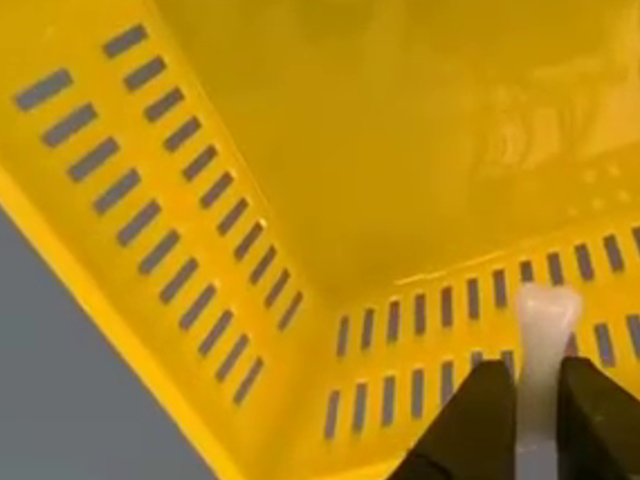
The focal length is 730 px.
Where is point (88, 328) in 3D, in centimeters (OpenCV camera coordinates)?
(-6.1, 2.5, 21.5)

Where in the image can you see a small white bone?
(546, 315)

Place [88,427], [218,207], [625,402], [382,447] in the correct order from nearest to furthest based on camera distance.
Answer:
[625,402] < [382,447] < [218,207] < [88,427]

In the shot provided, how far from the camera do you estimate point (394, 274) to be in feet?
0.61

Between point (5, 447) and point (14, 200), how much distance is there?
0.14m

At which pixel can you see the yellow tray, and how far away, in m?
(488,131), 0.163 m

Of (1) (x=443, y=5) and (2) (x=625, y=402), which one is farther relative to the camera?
(1) (x=443, y=5)

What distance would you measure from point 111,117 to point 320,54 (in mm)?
44

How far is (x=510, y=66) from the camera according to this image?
0.15 m

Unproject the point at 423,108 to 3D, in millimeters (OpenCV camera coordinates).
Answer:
(23, -29, 164)

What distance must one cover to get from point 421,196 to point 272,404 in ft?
0.19

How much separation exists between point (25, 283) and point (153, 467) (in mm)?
69

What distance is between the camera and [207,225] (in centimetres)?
16.8

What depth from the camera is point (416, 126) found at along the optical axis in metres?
0.17

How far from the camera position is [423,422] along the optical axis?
151 mm

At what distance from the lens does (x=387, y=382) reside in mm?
167

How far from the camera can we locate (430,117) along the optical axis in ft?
0.54

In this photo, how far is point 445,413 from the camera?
0.08m

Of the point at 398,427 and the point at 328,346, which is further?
the point at 328,346
